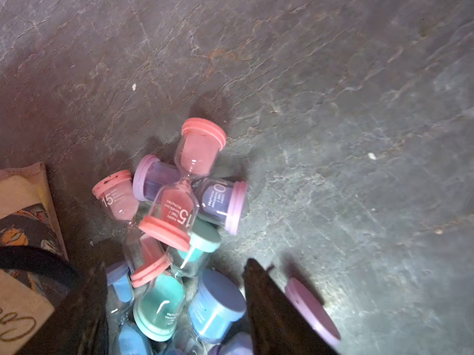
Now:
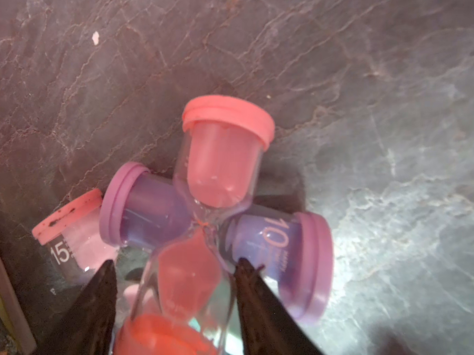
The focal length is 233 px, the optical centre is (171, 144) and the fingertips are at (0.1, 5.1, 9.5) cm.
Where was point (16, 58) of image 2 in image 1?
[85, 95]
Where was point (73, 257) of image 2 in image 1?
[115, 202]
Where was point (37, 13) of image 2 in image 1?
[101, 72]
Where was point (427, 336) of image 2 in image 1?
[309, 257]
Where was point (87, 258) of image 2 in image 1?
[122, 205]
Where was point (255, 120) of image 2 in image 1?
[217, 132]
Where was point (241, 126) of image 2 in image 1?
[210, 134]
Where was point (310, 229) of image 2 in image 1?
[236, 185]
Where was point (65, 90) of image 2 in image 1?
[113, 115]
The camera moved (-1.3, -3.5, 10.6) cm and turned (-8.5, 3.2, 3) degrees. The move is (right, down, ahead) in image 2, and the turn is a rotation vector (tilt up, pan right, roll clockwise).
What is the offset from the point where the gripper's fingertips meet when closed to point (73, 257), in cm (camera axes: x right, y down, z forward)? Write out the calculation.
In image 1: (115, 202)
Lens distortion: small
Corrected for the turn = (115, 202) rotated by (8.5, -3.2, -3) degrees = (105, 170)
Shift in y = 170 − 257 = -87 px
Pixels from centre = 170 − 144 = 26 px
Depth = (focal length × move down − pixels from centre × move ahead) / shift = (233 × (-3.5) − 26 × 10.6) / (-87) = (-815.5 − 275.6) / (-87) = -1091.1 / (-87) = 12.5 cm
Right of the camera ≈ -5.3 cm
Down from the camera ≈ 5.7 cm
From the fingertips = (right, down, depth) − fingertips = (-5.3, 5.7, 12.5) − (0.1, 5.1, 9.5) = (-5.4, 0.6, 3.0) cm
Would the fingertips close on that exact spot? no
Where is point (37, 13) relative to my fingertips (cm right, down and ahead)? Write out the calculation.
In image 1: (101, 72)
Lens distortion: small
Corrected for the turn = (101, 72) rotated by (8.5, -3.2, -3) degrees = (77, 35)
Shift in x = 77 − 37 = 40 px
Pixels from centre = 77 − 171 = -94 px
Depth = (focal length × move right − pixels from centre × move ahead) / shift = (233 × (-1.3) − (-94) × 10.6) / 40 = (-302.9 − (-996.4)) / 40 = 693.5 / 40 = 17.3 cm
Right of the camera ≈ -10.0 cm
Down from the camera ≈ -9.1 cm
From the fingertips = (right, down, depth) − fingertips = (-10.0, -9.1, 17.3) − (0.1, 5.1, 9.5) = (-10.1, -14.2, 7.8) cm
Would the fingertips close on that exact spot? no
